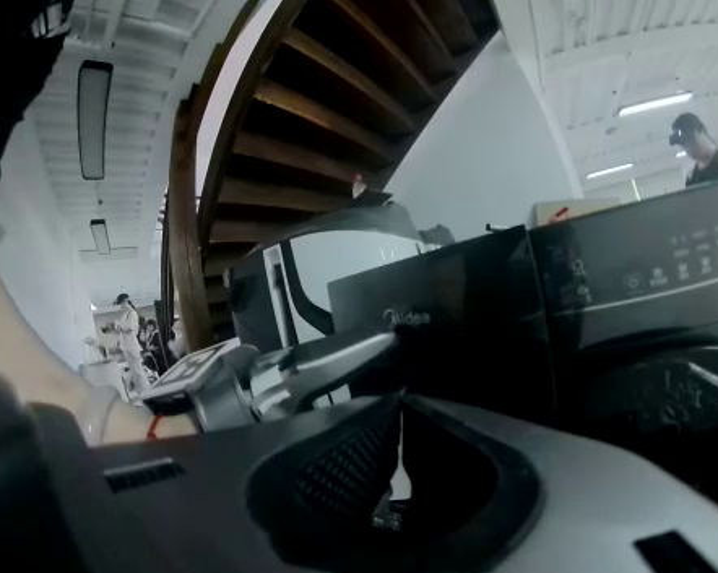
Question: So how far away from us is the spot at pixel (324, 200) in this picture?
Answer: 1.757 m.

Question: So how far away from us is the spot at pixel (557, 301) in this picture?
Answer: 0.191 m.

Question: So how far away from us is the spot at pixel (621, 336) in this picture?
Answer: 0.149 m.

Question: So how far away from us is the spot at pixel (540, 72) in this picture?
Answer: 1.365 m.

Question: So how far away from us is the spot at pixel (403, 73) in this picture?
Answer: 1.202 m.

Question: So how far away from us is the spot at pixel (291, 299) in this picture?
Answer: 0.665 m.

